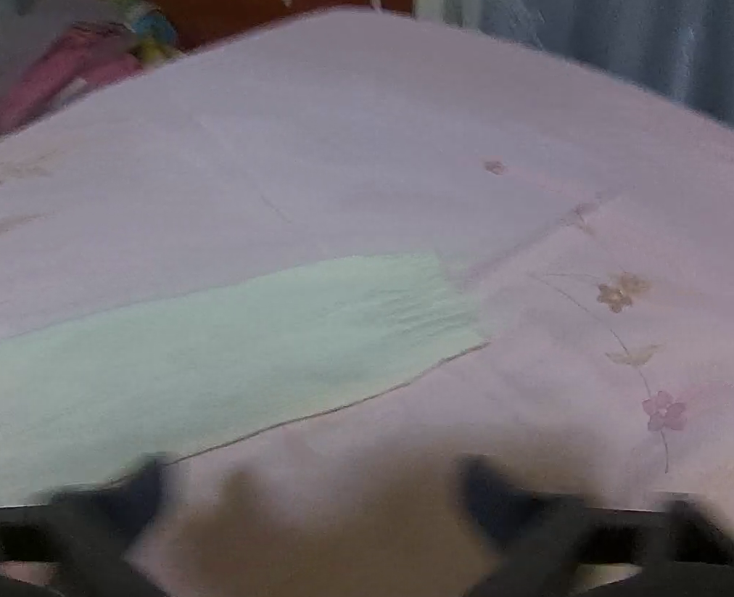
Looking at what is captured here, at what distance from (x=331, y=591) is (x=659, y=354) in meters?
0.175

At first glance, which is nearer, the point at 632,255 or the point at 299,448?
the point at 299,448

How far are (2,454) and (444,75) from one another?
44.6 centimetres

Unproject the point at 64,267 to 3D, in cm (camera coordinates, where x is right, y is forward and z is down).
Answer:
(-18.3, 29.2, -2.1)

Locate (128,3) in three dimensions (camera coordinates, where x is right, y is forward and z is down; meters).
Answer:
(-0.598, 1.158, -0.782)

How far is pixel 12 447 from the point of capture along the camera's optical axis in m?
0.201

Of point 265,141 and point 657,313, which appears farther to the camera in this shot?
point 265,141

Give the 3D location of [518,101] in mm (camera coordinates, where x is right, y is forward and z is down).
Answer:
(127, 415, -163)

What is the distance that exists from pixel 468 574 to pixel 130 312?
20.4cm

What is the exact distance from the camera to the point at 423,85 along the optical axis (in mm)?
443

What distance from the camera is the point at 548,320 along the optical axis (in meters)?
0.240

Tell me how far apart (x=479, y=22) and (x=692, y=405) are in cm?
65.2

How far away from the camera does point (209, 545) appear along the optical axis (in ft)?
0.562

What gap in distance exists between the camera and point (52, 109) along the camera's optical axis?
3.464 ft

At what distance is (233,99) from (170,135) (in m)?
0.072

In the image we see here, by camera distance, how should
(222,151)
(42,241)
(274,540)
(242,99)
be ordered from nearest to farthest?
(274,540), (42,241), (222,151), (242,99)

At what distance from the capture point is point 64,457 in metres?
0.197

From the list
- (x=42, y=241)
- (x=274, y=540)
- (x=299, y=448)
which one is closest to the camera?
(x=274, y=540)

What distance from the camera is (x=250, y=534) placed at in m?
0.174

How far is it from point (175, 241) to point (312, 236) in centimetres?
8.1

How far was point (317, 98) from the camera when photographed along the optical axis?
433 millimetres

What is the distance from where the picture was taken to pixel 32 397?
222 mm

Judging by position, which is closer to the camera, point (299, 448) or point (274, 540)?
point (274, 540)
